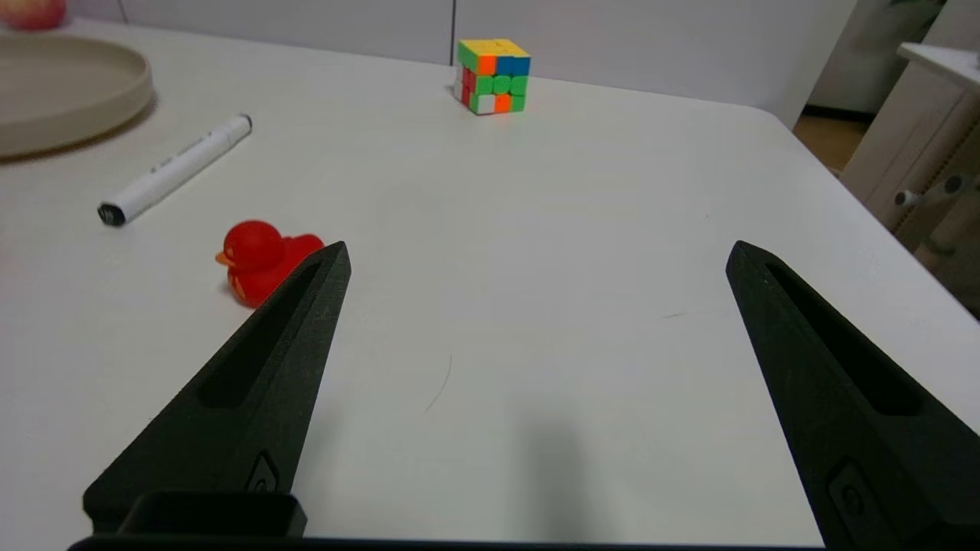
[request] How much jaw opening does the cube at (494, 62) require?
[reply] ~72 millimetres
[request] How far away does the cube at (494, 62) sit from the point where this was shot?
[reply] ~473 millimetres
